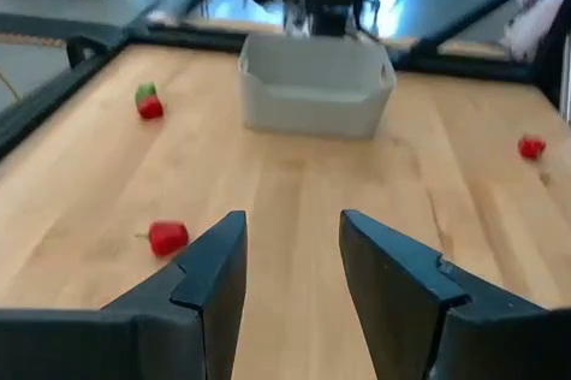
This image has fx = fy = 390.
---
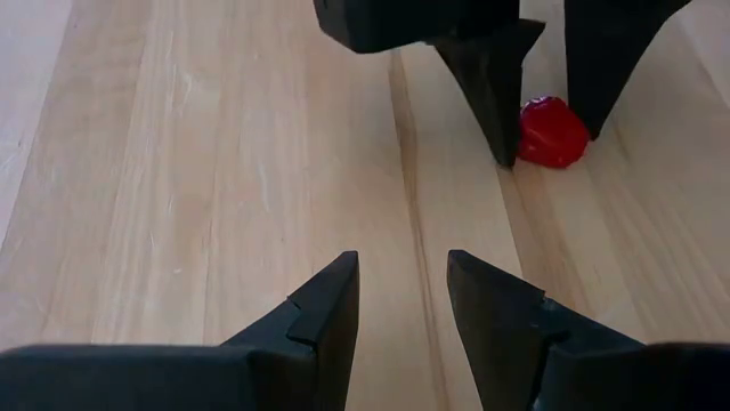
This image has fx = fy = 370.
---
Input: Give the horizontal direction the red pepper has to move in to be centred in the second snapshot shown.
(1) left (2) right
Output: 1
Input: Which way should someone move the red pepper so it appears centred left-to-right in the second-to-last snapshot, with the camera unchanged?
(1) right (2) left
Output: 1
